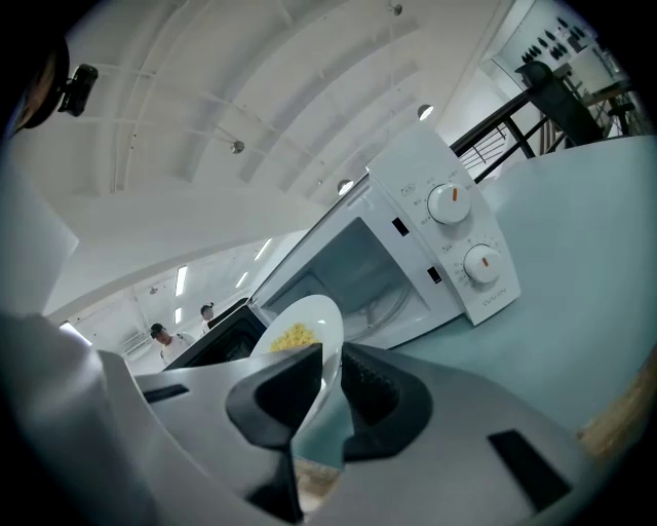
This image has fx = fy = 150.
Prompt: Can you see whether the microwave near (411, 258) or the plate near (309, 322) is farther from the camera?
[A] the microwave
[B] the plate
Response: A

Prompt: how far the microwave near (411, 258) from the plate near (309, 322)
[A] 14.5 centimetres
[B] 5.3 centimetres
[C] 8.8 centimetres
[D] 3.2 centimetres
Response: A

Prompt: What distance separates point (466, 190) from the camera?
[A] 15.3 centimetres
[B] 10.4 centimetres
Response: B

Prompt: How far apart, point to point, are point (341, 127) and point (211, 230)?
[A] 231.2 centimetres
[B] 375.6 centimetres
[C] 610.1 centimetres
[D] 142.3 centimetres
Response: B

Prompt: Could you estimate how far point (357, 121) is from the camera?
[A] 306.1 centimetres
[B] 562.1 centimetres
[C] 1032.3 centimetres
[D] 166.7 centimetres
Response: A

